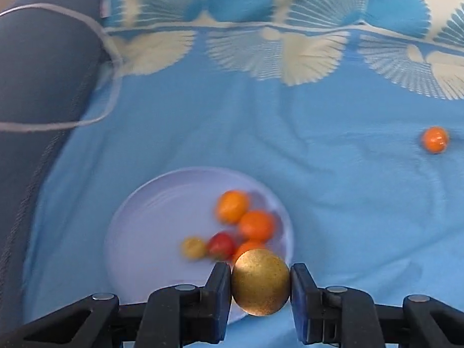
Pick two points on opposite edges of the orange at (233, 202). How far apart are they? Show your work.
True size ~ 3.8 cm
Opposite edges: (224, 222), (239, 191)
Size in pixels = sqrt((239 - 224)**2 + (222 - 191)**2) = 34 px
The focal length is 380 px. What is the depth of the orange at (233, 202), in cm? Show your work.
Depth = focal length * true size / size in pixels = 380 * 3.8 / 34 = 42.5 cm
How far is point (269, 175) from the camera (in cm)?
47.1
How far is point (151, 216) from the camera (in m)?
0.41
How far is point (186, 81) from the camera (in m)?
0.59
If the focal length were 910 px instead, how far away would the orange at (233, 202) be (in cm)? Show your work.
Depth = focal length * true size / size in pixels = 910 * 3.8 / 34 = 101.7 cm
